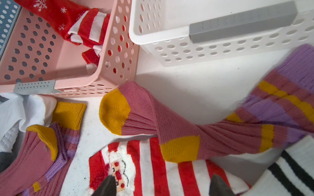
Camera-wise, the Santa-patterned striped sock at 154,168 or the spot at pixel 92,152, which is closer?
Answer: Santa-patterned striped sock at 154,168
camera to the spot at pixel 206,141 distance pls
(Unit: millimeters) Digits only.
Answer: 160
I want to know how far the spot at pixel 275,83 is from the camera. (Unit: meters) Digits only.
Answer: 0.173
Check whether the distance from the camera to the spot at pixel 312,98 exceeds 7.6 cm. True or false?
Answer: True
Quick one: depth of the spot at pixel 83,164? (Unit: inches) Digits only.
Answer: 9.8
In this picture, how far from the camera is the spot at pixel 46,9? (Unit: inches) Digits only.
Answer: 10.2
